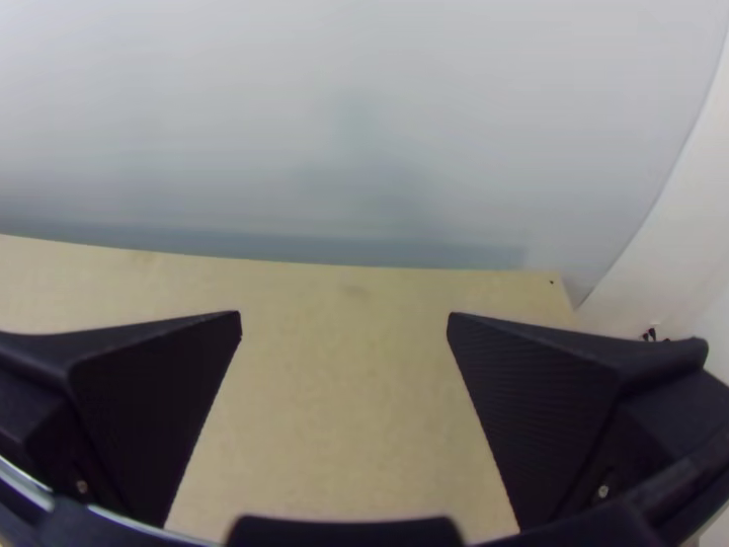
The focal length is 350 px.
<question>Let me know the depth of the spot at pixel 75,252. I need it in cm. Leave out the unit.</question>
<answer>41.0</answer>
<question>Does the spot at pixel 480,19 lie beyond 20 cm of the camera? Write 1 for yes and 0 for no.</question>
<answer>1</answer>
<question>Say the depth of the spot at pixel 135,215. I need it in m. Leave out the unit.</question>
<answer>0.536</answer>
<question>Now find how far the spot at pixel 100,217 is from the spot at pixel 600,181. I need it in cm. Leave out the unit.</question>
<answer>94.1</answer>
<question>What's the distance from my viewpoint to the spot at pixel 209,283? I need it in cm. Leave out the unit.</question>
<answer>41.6</answer>
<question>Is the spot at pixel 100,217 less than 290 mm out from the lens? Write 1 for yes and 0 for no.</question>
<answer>0</answer>
